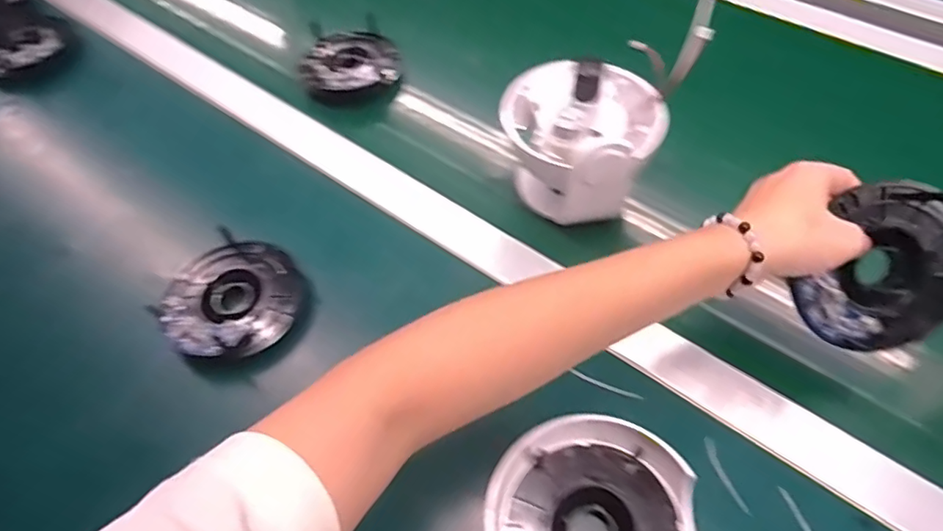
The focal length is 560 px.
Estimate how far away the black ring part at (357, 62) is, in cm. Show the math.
Edges: (297, 65), (402, 65)
Real span: about 10.7 cm
Apparent span = 402 - 297 = 105 px
Distance from the camera = focal length * real span / apparent span = 560 * 10.7 / 105 = 57.1 cm
